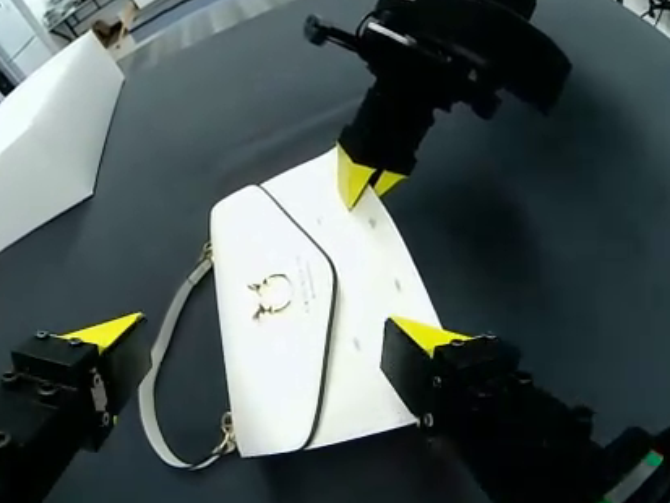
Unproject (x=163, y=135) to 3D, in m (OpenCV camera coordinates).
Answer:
(-0.245, -0.165, 0.429)

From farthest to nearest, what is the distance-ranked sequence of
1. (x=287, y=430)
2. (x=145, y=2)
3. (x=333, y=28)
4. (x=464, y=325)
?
(x=145, y=2) > (x=464, y=325) > (x=287, y=430) > (x=333, y=28)

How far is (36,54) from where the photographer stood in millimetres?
2546

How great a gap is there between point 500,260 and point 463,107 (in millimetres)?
177

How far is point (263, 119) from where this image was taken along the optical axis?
0.391 metres

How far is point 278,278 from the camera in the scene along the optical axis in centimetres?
22.1

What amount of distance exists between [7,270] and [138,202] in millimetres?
315

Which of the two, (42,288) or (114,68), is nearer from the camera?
(42,288)

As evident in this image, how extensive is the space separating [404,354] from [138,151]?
47.7 cm

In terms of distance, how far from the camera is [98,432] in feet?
0.213

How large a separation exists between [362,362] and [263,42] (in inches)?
20.94

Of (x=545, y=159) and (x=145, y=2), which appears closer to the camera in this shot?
(x=545, y=159)

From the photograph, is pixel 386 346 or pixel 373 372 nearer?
pixel 386 346

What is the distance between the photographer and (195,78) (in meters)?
0.490

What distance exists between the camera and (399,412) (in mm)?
168

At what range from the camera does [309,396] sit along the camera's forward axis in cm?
18.0

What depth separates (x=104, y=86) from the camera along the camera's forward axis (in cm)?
50.0

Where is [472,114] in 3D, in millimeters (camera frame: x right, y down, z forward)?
(154, -137, 326)

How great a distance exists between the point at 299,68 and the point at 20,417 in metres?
0.486

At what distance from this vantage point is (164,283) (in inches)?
12.10

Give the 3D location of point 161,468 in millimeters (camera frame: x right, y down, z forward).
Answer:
(-130, 189, 219)

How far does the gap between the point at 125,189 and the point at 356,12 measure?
1.552 ft

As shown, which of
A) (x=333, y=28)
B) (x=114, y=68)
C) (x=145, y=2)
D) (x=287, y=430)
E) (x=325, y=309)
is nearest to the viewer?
(x=333, y=28)
